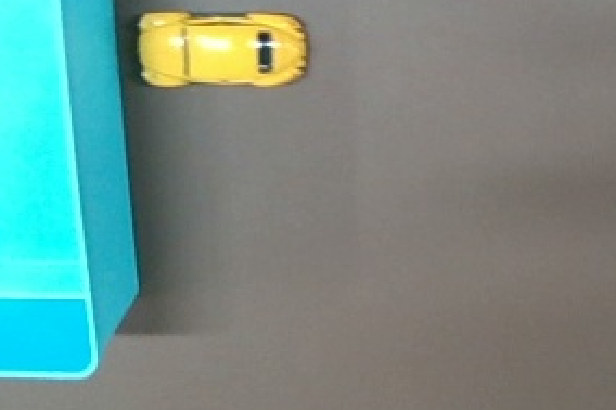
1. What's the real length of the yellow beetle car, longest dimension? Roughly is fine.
106 mm
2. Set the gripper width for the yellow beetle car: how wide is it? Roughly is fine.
42 mm
